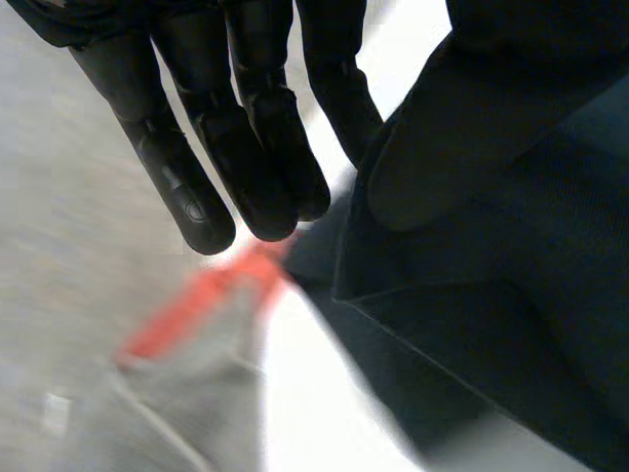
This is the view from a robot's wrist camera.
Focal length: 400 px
- Find the distance between point (59, 299) and the camera.
- 57.4 centimetres.
- Tell me the distance between the camera and point (110, 372).
- 47.4 centimetres.
- how far away is point (235, 315) from point (59, 299)
- 34.2 centimetres.
- What's the camera depth reading for point (48, 352)?
- 57.4 centimetres.
